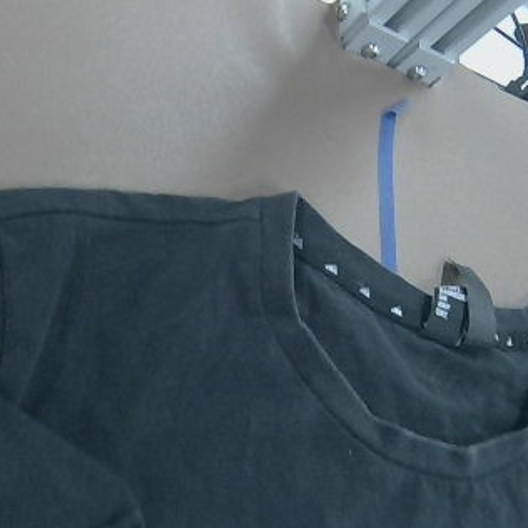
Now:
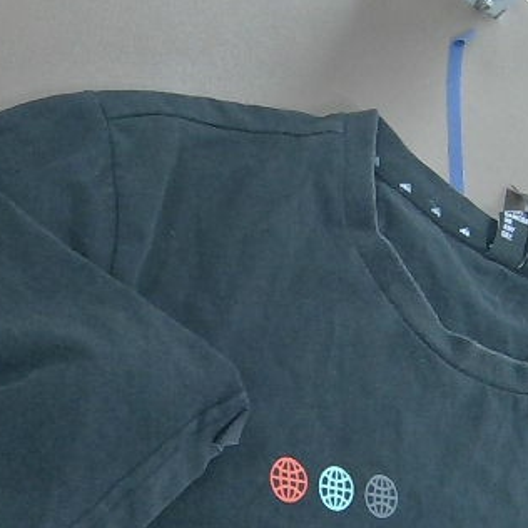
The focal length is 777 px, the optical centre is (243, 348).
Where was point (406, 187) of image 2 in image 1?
[332, 269]
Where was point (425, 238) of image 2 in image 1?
[352, 321]
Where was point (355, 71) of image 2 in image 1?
[275, 149]
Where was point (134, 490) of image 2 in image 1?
out of view
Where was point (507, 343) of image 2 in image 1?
[443, 426]
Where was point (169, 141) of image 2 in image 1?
[65, 238]
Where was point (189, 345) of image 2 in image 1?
[77, 461]
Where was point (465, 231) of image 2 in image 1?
[397, 310]
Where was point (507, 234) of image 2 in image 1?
[441, 312]
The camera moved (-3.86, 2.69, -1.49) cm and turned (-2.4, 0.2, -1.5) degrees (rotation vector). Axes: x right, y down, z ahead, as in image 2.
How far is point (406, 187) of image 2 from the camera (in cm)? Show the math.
Match in image 1: (332, 269)
Lens distortion: small
With the camera's turn undone = (332, 269) rotated by (2.4, -0.2, 1.5) degrees = (332, 238)
Disparity in x = 332 − 406 = -74 px
Pixels from centre = 332 − 243 = 89 px
Depth = (focal length × move right − pixels from centre × move ahead) ÷ disparity = (777 × (-3.86) − 89 × (-1.49)) ÷ (-74) = (-2999.22 − (-132.61)) ÷ (-74) = -2866.61 ÷ (-74) = 38.7 cm
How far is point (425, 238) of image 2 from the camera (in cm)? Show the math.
Match in image 1: (352, 321)
Lens distortion: small
With the camera's turn undone = (352, 321) rotated by (2.4, -0.2, 1.5) degrees = (351, 291)
Disparity in x = 351 − 425 = -74 px
Pixels from centre = 351 − 243 = 108 px
Depth = (focal length × move right − pixels from centre × move ahead) ÷ disparity = (777 × (-3.86) − 108 × (-1.49)) ÷ (-74) = (-2999.22 − (-160.92)) ÷ (-74) = -2838.3 ÷ (-74) = 38.4 cm
